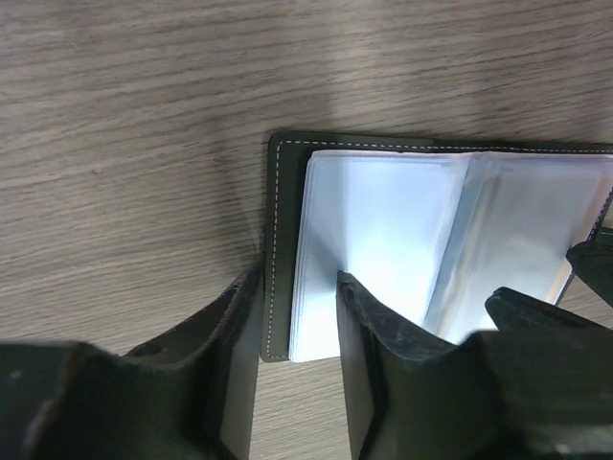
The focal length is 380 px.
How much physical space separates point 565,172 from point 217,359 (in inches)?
6.12

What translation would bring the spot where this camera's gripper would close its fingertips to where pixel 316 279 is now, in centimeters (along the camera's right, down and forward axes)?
(0.7, 0.1, 0.1)

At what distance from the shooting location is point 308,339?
0.543 ft

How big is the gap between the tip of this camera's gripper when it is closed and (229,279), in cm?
2.8

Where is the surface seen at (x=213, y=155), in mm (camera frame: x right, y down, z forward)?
(-31, -25, 125)

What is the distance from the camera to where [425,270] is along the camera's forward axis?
0.160 metres

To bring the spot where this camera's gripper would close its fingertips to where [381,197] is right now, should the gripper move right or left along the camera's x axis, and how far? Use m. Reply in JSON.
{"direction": "right", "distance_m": 0.031}

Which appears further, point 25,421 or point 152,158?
point 152,158

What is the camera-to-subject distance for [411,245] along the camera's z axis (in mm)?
152

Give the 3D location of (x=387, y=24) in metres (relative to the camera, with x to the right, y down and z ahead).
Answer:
(0.025, -0.065, 0.117)

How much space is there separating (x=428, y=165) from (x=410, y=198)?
1.4 cm

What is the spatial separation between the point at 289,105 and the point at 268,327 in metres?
0.091

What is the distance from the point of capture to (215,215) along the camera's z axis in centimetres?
13.5

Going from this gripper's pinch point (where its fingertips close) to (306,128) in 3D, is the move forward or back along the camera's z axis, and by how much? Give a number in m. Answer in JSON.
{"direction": "back", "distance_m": 0.022}

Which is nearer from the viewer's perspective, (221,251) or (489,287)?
(221,251)

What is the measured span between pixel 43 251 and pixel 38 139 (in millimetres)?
40

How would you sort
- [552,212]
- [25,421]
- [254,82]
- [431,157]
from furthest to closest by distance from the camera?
[552,212] → [431,157] → [254,82] → [25,421]

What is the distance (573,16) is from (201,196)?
0.143m

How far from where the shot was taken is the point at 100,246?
13.2 cm

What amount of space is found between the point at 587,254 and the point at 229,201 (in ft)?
0.496

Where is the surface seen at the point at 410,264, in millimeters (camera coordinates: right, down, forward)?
(43, 14, 157)

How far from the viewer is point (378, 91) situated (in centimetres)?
12.7

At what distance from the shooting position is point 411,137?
0.449 ft

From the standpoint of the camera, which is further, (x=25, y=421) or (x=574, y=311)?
(x=574, y=311)

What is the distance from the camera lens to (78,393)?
0.104 ft

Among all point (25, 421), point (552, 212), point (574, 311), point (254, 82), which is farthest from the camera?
point (574, 311)

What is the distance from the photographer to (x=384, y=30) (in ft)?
0.386
